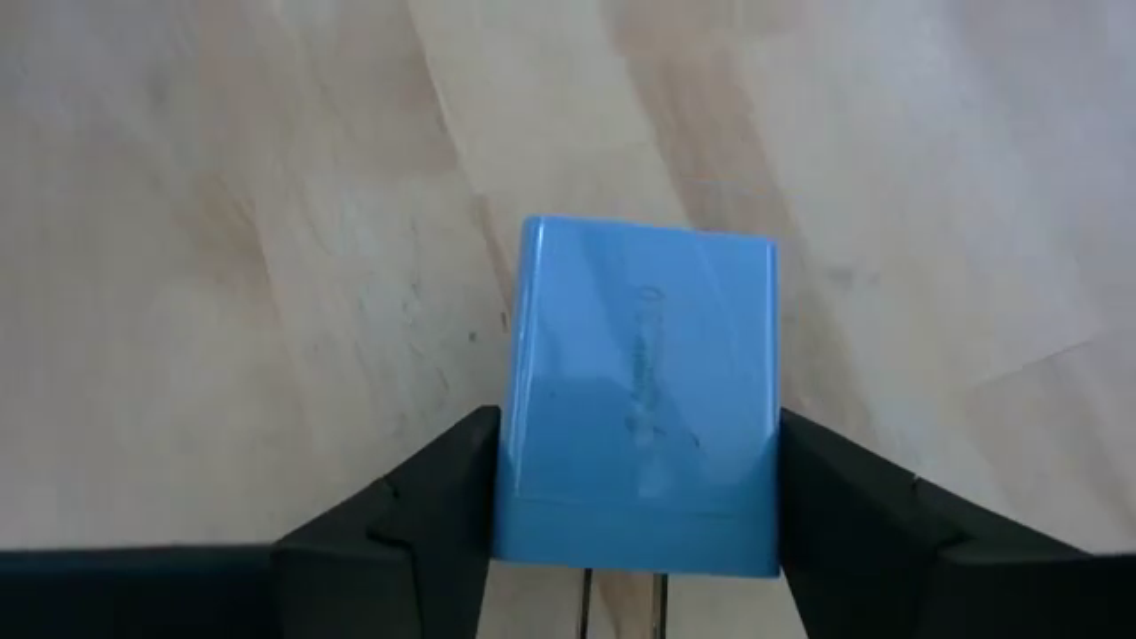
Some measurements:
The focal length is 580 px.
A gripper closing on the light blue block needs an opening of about 4.3 cm.
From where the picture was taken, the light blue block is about 9.3 cm away.
